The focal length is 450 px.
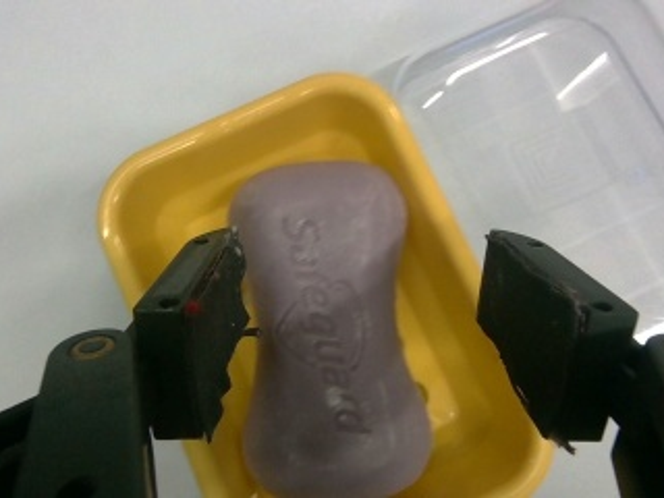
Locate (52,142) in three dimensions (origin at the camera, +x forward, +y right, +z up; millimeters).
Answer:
(163, -103, 39)

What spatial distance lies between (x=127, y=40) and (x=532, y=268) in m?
0.164

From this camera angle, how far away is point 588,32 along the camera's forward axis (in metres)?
0.169

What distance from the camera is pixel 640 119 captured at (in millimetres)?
166

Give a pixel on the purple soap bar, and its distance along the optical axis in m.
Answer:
(328, 333), 0.117 m

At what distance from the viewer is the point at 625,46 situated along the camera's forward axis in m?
0.169

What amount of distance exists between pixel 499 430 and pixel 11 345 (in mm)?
167

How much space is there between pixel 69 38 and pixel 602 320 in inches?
7.65

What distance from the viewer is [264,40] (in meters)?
0.168

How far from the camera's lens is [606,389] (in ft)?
0.242

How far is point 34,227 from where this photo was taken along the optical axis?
0.159 metres

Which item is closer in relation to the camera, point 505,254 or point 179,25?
point 505,254

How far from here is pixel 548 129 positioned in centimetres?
16.5

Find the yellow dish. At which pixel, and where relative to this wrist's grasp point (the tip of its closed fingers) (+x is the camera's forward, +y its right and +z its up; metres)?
[142,187], offset (0.014, -0.062, 0.025)

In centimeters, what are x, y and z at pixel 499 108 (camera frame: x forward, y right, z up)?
(16.6, 6.1, 5.1)

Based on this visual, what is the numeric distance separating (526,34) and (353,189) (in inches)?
4.10

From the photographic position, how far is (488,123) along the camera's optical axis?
165 mm

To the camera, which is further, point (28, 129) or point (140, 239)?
point (28, 129)
